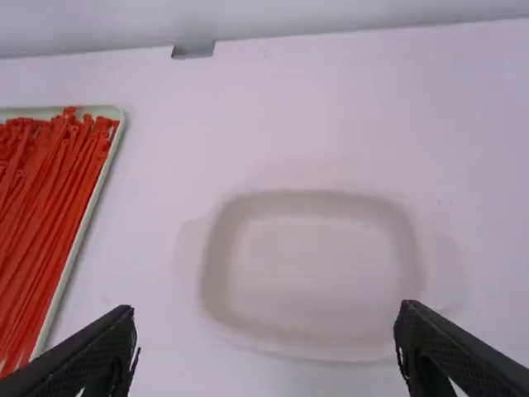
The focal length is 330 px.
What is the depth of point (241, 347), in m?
0.285
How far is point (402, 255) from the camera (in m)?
0.282
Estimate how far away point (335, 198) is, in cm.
30.6
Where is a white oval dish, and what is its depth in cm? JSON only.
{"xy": [309, 265], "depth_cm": 30.4}
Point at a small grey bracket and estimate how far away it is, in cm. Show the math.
Position in the image: (194, 50)
Edges: (171, 50), (214, 48)
Size in the image = √((214 − 171)² + (50 − 48)²) = 43 px
Physical size ≈ 6.6 cm
Distance from the camera = focal length × physical size ÷ size in the image = 330 × 6.6 ÷ 43 = 50.7 cm
